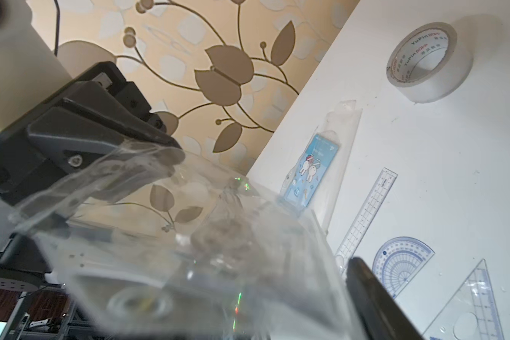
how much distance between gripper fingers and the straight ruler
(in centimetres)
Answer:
33.2 centimeters
